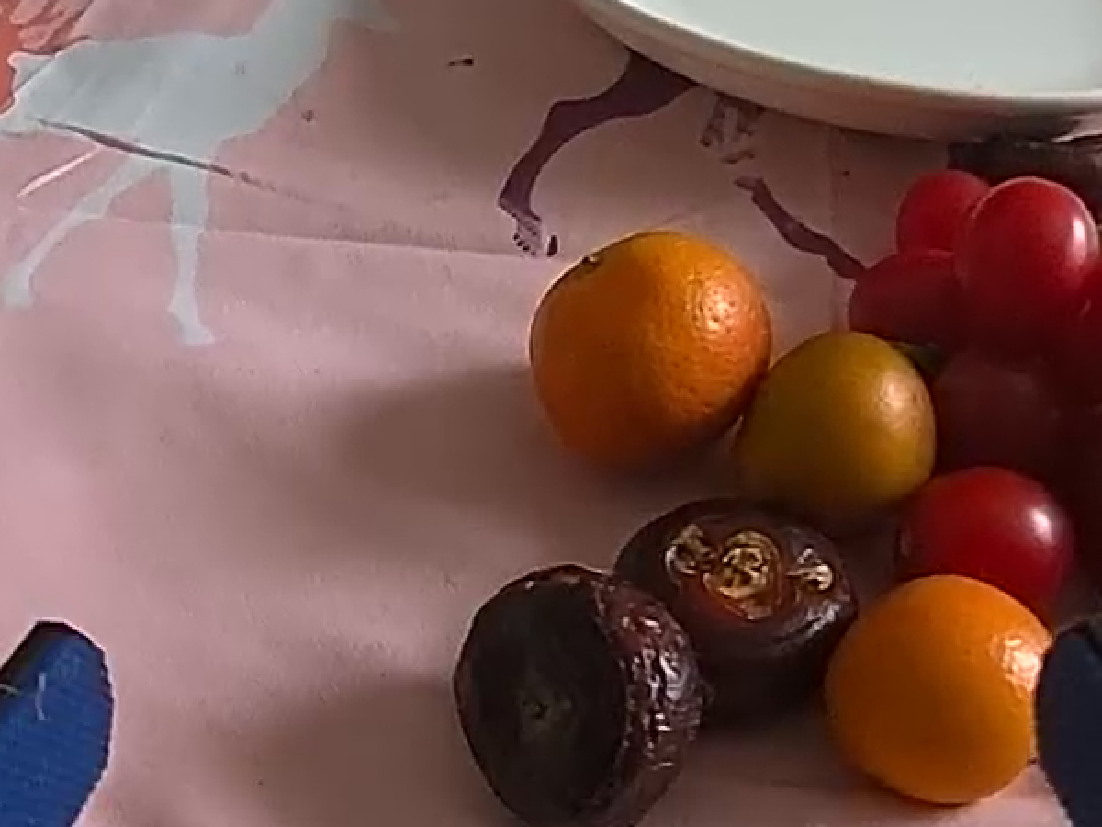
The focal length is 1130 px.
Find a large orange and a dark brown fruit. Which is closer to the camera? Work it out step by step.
Large orange: pixel (652, 342), depth ~ 20.4 cm
Dark brown fruit: pixel (581, 690), depth ~ 15.8 cm
Comparison: 15.8 < 20.4
Closer: dark brown fruit
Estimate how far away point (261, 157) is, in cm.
31.1
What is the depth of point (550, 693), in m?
0.160
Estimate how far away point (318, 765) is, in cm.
17.5
